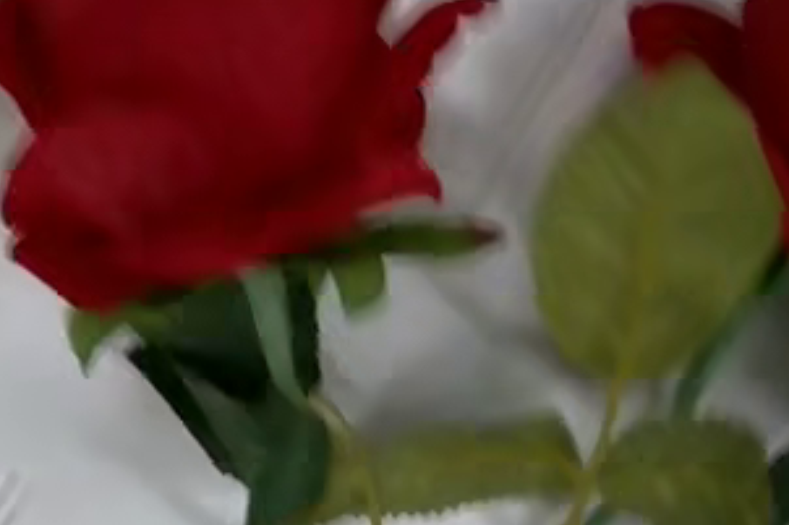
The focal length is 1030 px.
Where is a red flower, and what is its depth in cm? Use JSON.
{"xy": [202, 95], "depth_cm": 15.0}
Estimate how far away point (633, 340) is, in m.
0.195
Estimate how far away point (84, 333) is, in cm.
17.9
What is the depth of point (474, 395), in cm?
22.5
